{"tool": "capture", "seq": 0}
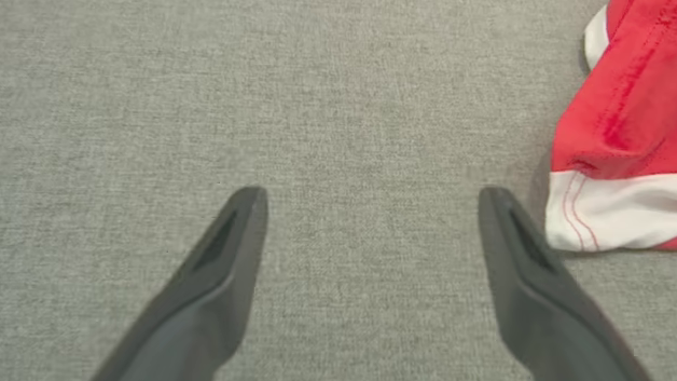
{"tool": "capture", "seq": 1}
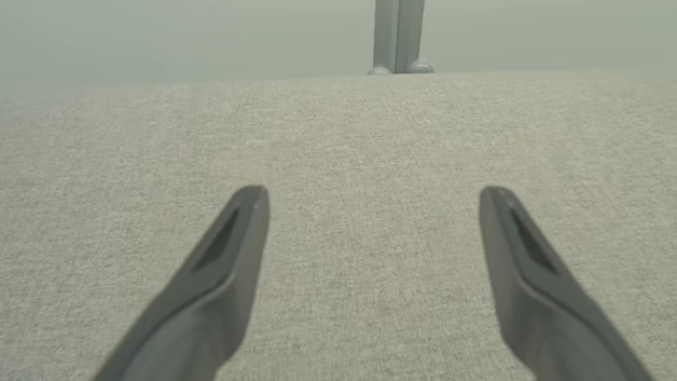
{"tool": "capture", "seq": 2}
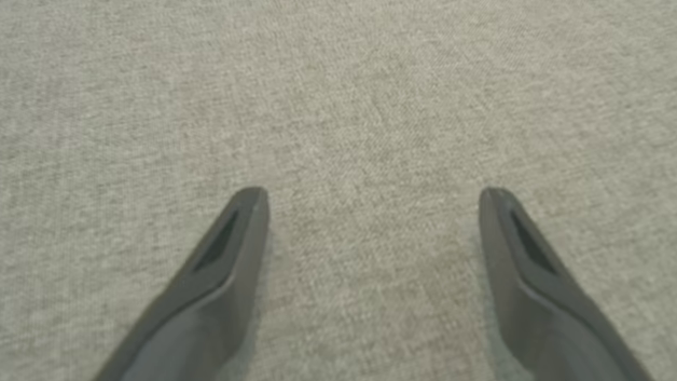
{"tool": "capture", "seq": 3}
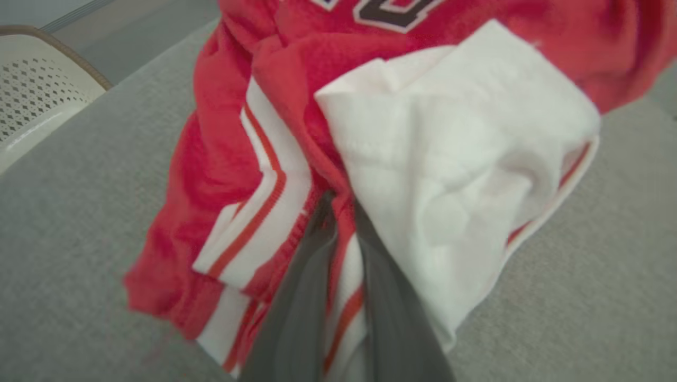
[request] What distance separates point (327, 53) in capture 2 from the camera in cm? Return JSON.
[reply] {"value_cm": 15.3}
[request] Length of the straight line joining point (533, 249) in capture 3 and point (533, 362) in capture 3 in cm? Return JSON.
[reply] {"value_cm": 4.5}
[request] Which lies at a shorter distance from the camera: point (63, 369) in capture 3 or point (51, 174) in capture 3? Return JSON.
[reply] {"value": "point (63, 369) in capture 3"}
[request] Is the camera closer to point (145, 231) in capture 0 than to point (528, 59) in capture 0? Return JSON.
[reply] {"value": true}
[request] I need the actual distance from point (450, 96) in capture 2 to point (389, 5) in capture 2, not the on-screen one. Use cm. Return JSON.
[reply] {"value_cm": 5.2}
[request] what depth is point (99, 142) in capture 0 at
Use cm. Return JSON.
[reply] {"value_cm": 18.9}
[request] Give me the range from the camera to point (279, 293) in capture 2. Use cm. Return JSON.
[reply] {"value_cm": 10.0}
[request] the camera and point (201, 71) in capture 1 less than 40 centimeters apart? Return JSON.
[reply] {"value": false}
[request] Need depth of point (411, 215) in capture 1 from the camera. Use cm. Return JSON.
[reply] {"value_cm": 26.1}
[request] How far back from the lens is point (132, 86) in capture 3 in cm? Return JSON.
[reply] {"value_cm": 12.5}
